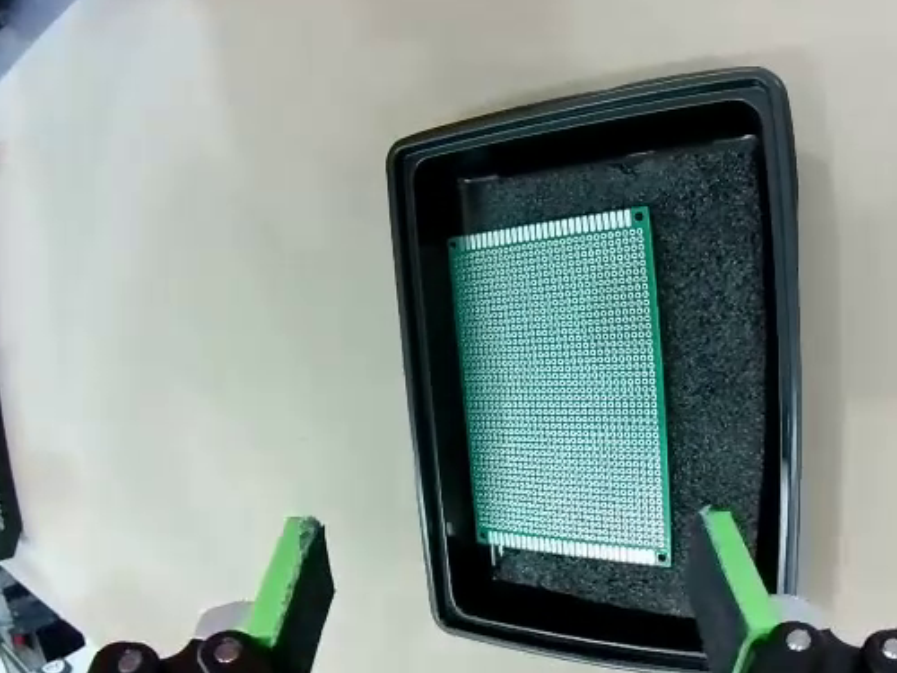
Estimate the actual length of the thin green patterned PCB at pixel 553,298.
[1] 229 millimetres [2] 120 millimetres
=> 2
